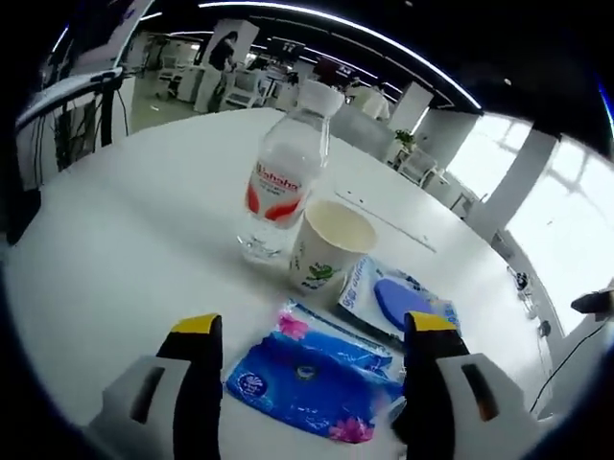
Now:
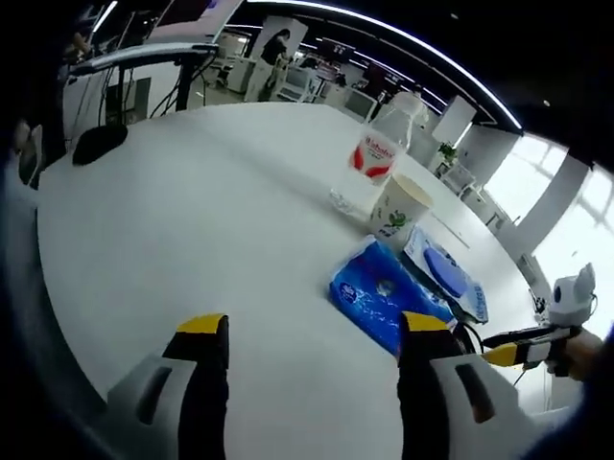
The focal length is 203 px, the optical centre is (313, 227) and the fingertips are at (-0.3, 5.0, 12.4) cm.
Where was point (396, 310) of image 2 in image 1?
[323, 394]
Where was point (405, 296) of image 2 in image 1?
[332, 375]
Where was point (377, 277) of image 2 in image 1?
[291, 361]
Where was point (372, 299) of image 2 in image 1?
[289, 387]
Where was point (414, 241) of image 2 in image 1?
[358, 280]
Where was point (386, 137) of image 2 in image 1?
[284, 161]
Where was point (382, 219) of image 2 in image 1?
[302, 271]
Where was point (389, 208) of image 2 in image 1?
[307, 259]
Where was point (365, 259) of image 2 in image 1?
[275, 340]
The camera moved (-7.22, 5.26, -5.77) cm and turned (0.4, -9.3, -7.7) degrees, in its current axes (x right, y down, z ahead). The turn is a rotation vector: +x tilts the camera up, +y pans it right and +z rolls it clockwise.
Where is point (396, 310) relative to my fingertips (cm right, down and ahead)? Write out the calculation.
In image 1: (323, 394)
Lens distortion: too large to triangulate
Depth by eye ≈ 17.5 cm
Right of the camera ≈ 8.2 cm
Down from the camera ≈ 8.3 cm
Offset = (right, down, depth) − fingertips = (8.2, 8.3, 17.5) − (-0.3, 5.0, 12.4) = (8.5, 3.3, 5.1) cm
If I closed now, would that point be between the fingertips? no
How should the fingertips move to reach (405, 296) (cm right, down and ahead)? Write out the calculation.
In image 1: (332, 375)
Lens distortion: too large to triangulate
Depth by eye ≈ 18.1 cm
Right of the camera ≈ 9.3 cm
Down from the camera ≈ 7.0 cm
Offset = (right, down, depth) − fingertips = (9.3, 7.0, 18.1) − (-0.3, 5.0, 12.4) = (9.6, 2.0, 5.7) cm
If I closed now, would that point be between the fingertips? no
